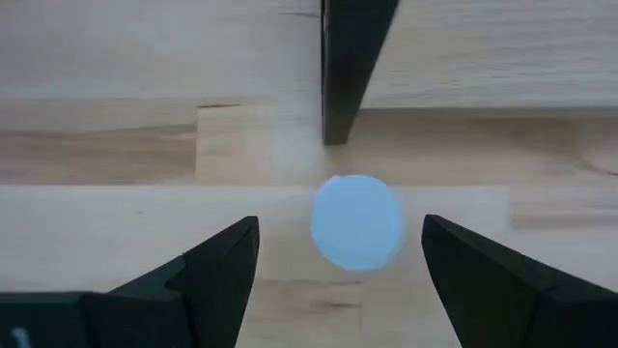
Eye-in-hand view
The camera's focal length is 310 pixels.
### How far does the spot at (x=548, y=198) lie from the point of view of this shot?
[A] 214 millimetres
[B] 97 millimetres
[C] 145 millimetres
C

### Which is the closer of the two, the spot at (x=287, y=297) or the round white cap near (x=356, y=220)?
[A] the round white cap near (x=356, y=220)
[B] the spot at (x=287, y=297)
A

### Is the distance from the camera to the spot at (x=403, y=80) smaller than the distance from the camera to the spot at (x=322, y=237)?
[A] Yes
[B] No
B

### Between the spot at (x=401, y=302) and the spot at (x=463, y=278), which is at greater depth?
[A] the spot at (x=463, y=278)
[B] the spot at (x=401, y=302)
B

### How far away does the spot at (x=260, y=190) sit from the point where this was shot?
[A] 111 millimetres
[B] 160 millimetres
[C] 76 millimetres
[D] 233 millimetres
B

